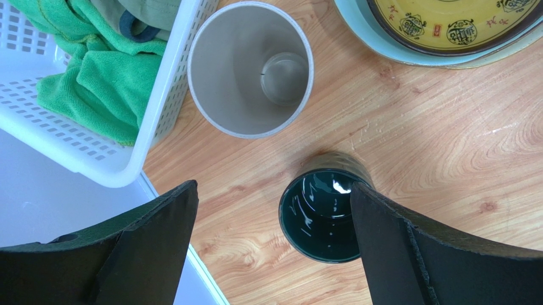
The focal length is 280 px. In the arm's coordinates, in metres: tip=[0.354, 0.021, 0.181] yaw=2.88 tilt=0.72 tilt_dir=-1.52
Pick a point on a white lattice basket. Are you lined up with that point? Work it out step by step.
White lattice basket: pixel (95, 159)
Going straight down, the gripper lands at: (315, 144)
Gap right in the image ≈ -0.205 m
Gap up in the image ≈ -0.011 m
Image right, in the arm's axes = (cos(yaw), sin(yaw)) = (cos(2.88), sin(2.88)) = (-0.966, 0.259)
Image up, in the arm's axes = (-sin(yaw), cos(yaw)) = (-0.259, -0.966)
Move = gap right · image right + gap up · image up = -0.205 · (-0.966, 0.259) + (-0.011) · (-0.259, -0.966) = (0.201, -0.042) m
Goal = tip + move = (0.354, 0.021) + (0.201, -0.042) = (0.555, -0.021) m
Length of the move = √(0.201² + (-0.042)²) = 0.205 m
Lined up (within 0.02 m)? 0.205 ≥ 0.02, so no
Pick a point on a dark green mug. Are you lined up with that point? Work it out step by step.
Dark green mug: pixel (319, 216)
Going straight down, the gripper lands at: (315, 144)
Gap right in the image ≈ 0.009 m
Gap up in the image ≈ -0.080 m
Image right, in the arm's axes = (cos(yaw), sin(yaw)) = (cos(2.88), sin(2.88)) = (-0.966, 0.259)
Image up, in the arm's axes = (-sin(yaw), cos(yaw)) = (-0.259, -0.966)
Move = gap right · image right + gap up · image up = 0.009 · (-0.966, 0.259) + (-0.080) · (-0.259, -0.966) = (0.012, 0.080) m
Goal = tip + move = (0.354, 0.021) + (0.012, 0.080) = (0.366, 0.101) m
Length of the move = √(0.012² + 0.080²) = 0.081 m
Lined up (within 0.02 m)? 0.081 ≥ 0.02, so no
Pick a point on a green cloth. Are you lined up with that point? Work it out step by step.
Green cloth: pixel (89, 83)
Going straight down, the gripper lands at: (315, 144)
Gap right in the image ≈ -0.222 m
Gap up in the image ≈ 0.064 m
Image right, in the arm's axes = (cos(yaw), sin(yaw)) = (cos(2.88), sin(2.88)) = (-0.966, 0.259)
Image up, in the arm's axes = (-sin(yaw), cos(yaw)) = (-0.259, -0.966)
Move = gap right · image right + gap up · image up = -0.222 · (-0.966, 0.259) + 0.064 · (-0.259, -0.966) = (0.198, -0.119) m
Goal = tip + move = (0.354, 0.021) + (0.198, -0.119) = (0.552, -0.098) m
Length of the move = √(0.198² + (-0.119)²) = 0.231 m
Lined up (within 0.02 m)? 0.231 ≥ 0.02, so no
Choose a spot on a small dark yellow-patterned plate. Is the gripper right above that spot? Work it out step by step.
Small dark yellow-patterned plate: pixel (459, 22)
Going straight down, the gripper lands at: (315, 144)
Gap right in the image ≈ 0.122 m
Gap up in the image ≈ 0.114 m
Image right, in the arm's axes = (cos(yaw), sin(yaw)) = (cos(2.88), sin(2.88)) = (-0.966, 0.259)
Image up, in the arm's axes = (-sin(yaw), cos(yaw)) = (-0.259, -0.966)
Move = gap right · image right + gap up · image up = 0.122 · (-0.966, 0.259) + 0.114 · (-0.259, -0.966) = (-0.147, -0.079) m
Goal = tip + move = (0.354, 0.021) + (-0.147, -0.079) = (0.207, -0.058) m
Length of the move = √((-0.147)² + (-0.079)²) = 0.167 m
Lined up (within 0.02 m)? 0.167 ≥ 0.02, so no
